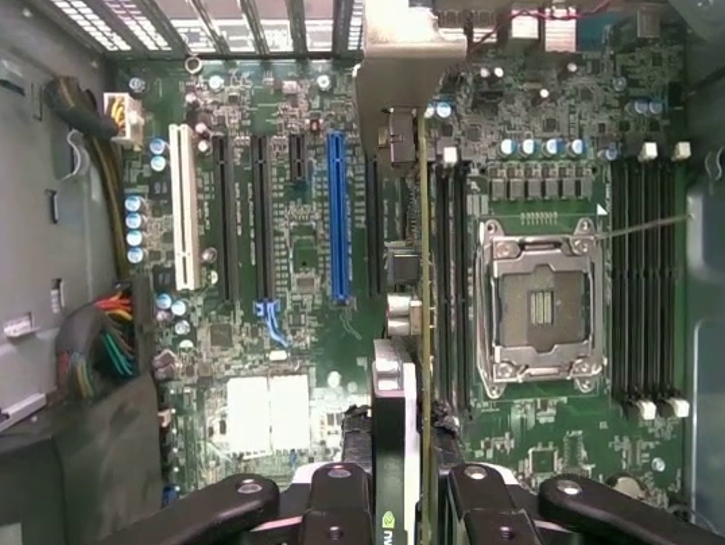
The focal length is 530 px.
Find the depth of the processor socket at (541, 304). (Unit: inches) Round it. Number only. 12
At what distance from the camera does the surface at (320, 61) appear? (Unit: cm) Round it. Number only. 29
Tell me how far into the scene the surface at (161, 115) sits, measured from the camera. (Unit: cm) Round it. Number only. 29
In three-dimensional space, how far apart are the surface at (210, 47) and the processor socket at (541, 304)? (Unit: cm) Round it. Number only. 23
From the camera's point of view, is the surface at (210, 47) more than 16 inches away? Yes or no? no
